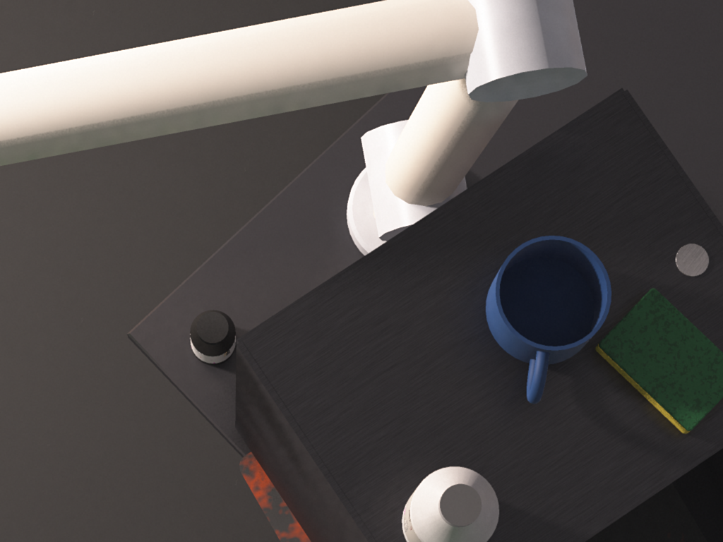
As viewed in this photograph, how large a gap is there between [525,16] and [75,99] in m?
0.333

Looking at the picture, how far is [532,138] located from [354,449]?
0.695 metres

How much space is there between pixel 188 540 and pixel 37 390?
0.847 ft

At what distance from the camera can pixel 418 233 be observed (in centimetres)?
208.1

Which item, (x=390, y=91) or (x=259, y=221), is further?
(x=259, y=221)

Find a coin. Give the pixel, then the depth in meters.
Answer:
[692, 260], 2.086 meters

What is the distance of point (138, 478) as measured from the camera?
3212mm

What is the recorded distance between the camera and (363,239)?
2.603m

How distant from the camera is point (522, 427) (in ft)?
6.754

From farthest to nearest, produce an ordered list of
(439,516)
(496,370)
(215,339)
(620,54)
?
(620,54) > (215,339) > (496,370) > (439,516)

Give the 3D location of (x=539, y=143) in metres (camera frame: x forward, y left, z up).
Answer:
(2.099, -0.140, 0.101)

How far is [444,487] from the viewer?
75.50 inches

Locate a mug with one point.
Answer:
[547, 304]

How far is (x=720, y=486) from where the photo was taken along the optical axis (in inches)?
102.57

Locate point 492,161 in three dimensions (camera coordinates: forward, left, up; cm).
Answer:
(265.9, -13.1, 10.9)

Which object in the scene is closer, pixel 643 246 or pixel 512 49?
pixel 512 49

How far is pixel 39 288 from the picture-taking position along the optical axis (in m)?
3.247

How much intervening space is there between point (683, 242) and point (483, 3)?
0.290 metres

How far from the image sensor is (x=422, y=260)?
81.80 inches
